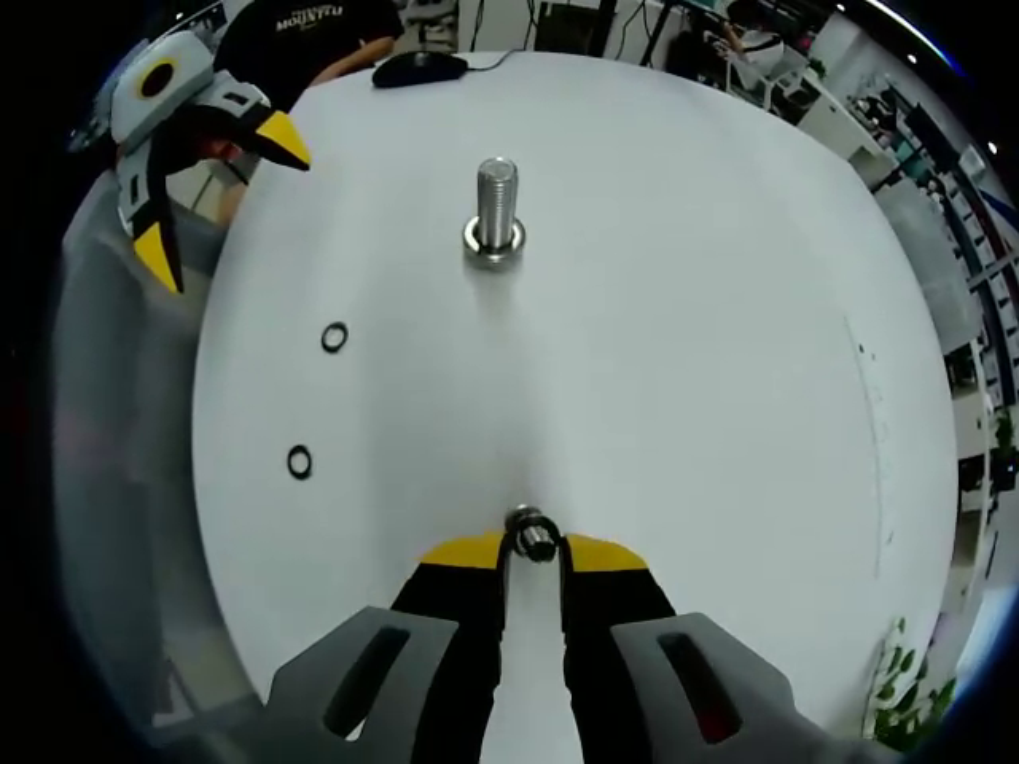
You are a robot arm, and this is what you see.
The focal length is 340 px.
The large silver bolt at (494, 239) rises 6.7 centimeters from the tabletop.
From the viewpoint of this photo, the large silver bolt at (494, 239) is 16.9 centimeters away.
